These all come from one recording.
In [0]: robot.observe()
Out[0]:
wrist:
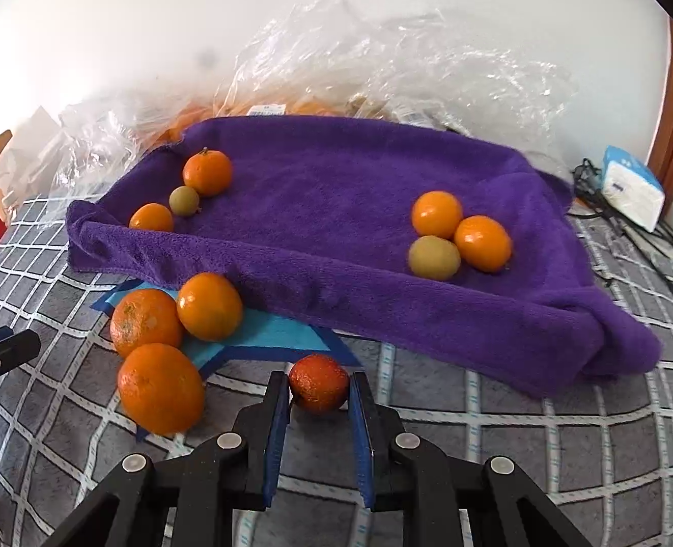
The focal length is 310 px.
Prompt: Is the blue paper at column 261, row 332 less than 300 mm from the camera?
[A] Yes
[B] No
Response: A

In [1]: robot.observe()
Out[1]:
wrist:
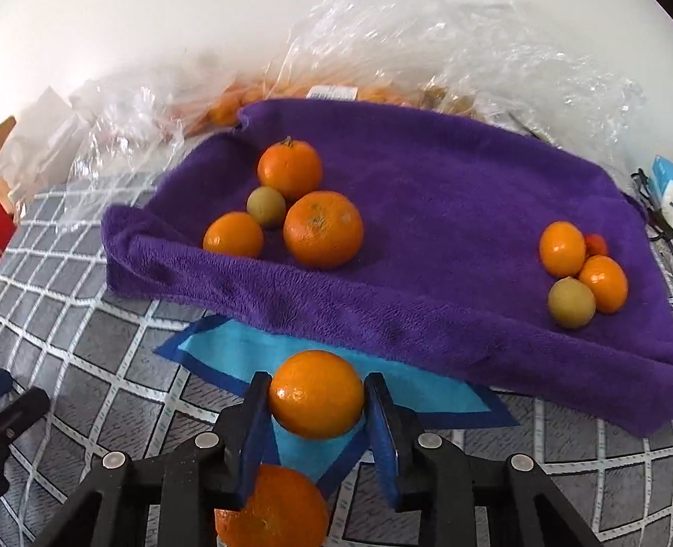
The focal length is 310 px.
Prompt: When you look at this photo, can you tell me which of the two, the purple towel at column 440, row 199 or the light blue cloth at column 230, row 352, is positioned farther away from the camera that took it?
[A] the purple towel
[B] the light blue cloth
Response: A

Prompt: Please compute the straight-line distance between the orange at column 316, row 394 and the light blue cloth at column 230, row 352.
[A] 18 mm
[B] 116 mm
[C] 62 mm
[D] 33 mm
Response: C

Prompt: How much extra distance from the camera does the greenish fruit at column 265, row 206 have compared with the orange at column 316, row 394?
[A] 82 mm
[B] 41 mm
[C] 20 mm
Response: A

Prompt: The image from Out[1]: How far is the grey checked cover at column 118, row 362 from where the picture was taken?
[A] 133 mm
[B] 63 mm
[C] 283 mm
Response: A

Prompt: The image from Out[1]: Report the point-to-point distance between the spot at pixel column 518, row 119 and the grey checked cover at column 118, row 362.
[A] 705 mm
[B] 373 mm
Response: B

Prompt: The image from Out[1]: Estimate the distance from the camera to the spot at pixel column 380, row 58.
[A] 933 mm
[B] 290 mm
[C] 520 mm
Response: B

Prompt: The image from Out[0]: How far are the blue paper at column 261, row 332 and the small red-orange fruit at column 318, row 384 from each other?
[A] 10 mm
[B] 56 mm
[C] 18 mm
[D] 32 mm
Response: B

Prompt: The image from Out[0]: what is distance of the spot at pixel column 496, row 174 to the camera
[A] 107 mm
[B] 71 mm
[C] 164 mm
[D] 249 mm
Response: D

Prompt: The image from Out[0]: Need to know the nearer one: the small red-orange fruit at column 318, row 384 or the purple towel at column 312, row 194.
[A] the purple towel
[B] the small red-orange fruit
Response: B

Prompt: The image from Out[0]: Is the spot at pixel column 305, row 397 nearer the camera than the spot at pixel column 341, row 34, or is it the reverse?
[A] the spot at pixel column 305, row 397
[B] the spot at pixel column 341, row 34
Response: A

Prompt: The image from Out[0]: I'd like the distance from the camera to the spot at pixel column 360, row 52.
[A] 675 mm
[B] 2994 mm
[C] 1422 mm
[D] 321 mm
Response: D

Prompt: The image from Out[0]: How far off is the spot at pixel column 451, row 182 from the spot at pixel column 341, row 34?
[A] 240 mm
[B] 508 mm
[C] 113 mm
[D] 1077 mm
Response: A

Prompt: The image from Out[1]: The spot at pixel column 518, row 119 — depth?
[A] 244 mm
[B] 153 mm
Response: A

